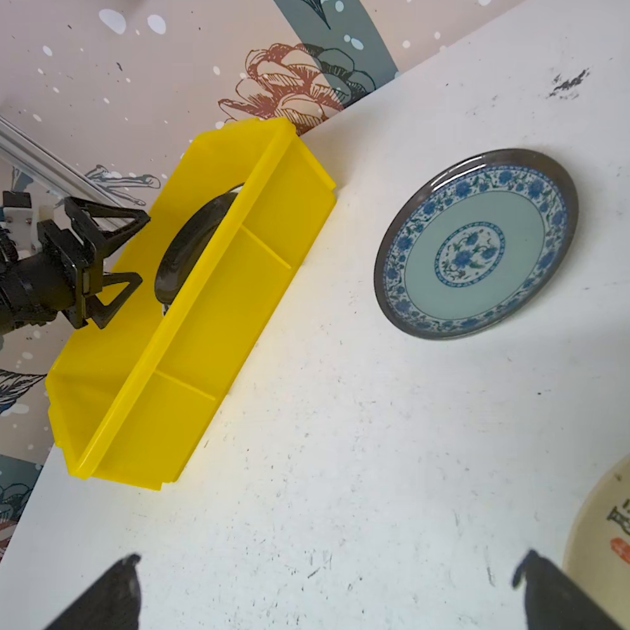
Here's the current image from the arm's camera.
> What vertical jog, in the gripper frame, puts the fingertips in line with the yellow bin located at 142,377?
Down by 11.0 centimetres.
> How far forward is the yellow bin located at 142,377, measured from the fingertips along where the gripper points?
25.9 centimetres.
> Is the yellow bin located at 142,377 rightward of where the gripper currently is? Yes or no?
No.
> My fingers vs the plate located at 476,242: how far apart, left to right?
Right by 10.6 centimetres.
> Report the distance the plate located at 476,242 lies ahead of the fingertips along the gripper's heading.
25.6 centimetres.
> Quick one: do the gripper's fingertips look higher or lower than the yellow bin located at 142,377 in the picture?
Lower.
